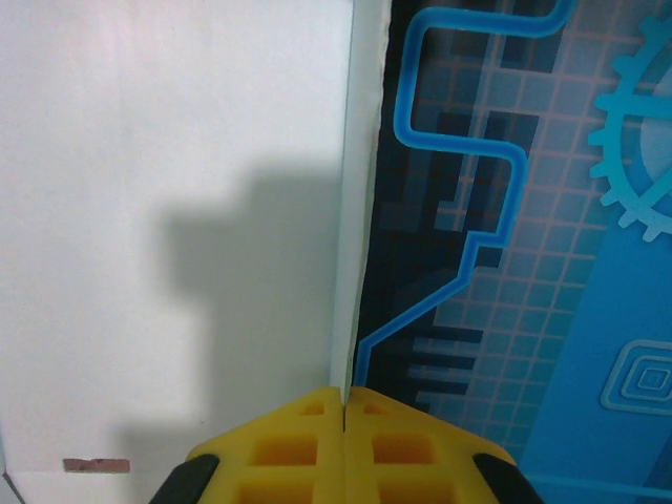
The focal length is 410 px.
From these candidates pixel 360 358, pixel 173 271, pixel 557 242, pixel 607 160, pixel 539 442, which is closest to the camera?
pixel 173 271

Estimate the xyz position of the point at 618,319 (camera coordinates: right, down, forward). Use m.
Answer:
(0.352, 0.079, 0.509)

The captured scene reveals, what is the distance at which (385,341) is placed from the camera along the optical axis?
539mm

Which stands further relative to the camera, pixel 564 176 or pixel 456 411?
pixel 456 411

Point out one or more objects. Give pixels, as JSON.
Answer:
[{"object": "white panel", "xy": [158, 156]}, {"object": "thin upright card wall", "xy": [348, 264]}]

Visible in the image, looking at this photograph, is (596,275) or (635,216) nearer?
(635,216)

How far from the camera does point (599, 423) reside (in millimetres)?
573

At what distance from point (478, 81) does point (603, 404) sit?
1.528 feet

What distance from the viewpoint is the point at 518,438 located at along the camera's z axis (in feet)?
1.939

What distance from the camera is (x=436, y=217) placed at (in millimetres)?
470

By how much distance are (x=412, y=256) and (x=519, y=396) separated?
0.857 ft

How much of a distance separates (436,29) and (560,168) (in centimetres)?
19.7

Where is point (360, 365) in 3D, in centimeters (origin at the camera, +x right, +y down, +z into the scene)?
(3.1, 14.8, 55.4)

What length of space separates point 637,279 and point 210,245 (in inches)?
21.21

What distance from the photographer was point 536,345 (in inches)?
20.89

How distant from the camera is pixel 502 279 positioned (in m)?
0.497

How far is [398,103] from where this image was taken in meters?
0.424

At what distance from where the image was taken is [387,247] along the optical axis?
1.597 ft
